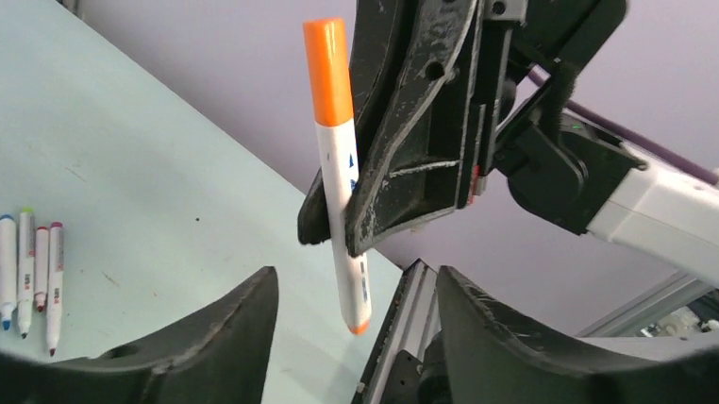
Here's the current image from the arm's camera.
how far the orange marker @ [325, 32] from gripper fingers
It's 0.081 m.
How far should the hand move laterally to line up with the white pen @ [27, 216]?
About 0.304 m to the left.
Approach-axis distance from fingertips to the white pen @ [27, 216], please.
The white pen @ [27, 216]: 0.160 m.
